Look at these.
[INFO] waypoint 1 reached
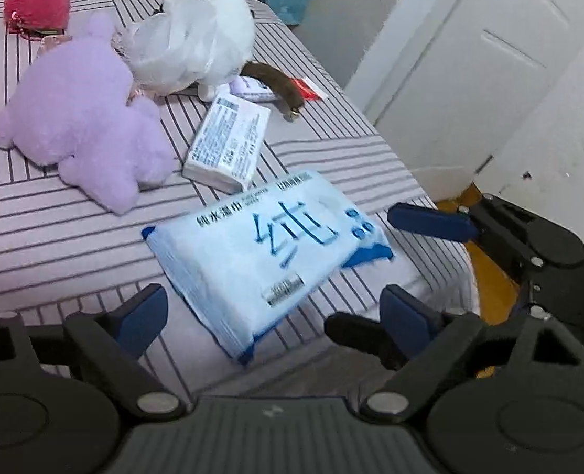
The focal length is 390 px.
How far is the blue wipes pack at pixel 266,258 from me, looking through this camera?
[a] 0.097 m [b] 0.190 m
b

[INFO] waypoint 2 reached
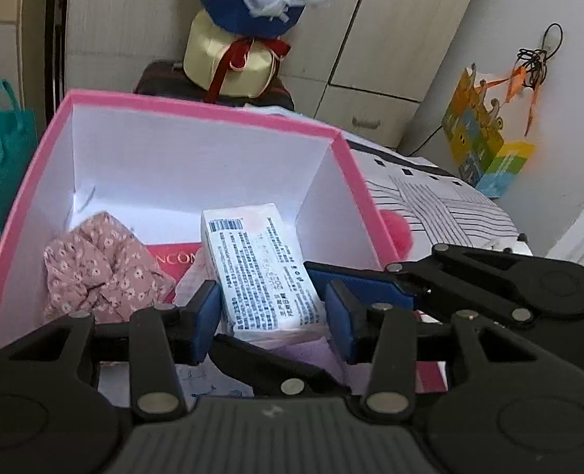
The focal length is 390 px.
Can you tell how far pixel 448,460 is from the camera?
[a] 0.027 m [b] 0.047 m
b

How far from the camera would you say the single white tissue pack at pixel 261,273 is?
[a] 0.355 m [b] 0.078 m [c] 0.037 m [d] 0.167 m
d

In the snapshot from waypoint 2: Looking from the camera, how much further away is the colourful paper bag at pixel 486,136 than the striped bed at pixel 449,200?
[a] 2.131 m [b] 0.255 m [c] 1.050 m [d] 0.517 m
b

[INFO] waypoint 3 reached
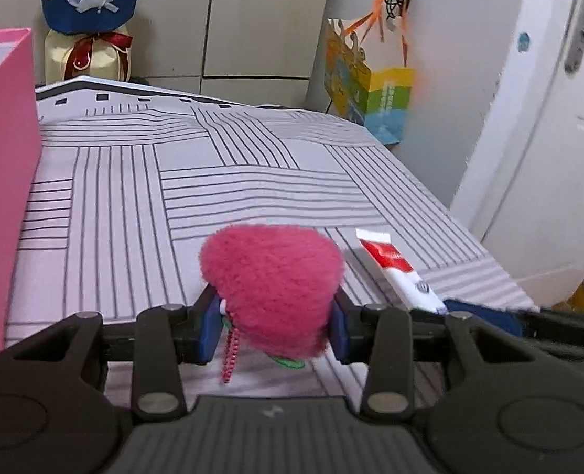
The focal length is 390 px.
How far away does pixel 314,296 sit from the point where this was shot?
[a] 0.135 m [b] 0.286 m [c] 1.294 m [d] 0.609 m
a

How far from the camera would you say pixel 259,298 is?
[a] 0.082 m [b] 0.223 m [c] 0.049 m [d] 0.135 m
d

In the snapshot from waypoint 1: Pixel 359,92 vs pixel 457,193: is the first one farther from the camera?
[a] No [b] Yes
a

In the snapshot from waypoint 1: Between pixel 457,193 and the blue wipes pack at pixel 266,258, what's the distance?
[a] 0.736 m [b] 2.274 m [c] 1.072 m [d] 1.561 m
d

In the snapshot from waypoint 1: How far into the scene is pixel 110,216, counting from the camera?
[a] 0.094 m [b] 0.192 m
b

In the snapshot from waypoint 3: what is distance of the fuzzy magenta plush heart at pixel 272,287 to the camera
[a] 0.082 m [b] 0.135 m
b

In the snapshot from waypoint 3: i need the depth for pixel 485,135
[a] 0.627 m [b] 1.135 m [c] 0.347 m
a

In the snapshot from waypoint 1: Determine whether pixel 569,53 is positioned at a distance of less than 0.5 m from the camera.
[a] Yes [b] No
b

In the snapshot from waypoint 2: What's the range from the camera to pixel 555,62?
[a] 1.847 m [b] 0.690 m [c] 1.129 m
b

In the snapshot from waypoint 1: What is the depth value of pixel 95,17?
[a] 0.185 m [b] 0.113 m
a

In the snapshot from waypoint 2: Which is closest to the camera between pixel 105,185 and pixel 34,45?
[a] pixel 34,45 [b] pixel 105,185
b

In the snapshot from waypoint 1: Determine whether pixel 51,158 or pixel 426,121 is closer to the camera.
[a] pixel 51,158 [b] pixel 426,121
a

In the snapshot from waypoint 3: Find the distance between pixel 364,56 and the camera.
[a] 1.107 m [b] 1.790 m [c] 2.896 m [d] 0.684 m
d

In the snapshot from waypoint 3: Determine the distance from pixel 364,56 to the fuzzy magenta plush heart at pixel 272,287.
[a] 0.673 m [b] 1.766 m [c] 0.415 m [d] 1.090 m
a

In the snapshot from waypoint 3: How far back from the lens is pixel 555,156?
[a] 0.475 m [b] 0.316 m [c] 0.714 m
c

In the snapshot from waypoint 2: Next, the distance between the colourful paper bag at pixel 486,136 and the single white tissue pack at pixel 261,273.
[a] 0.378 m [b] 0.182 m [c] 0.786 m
c

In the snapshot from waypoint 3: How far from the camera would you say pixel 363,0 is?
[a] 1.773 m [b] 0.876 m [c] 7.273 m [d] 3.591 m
b

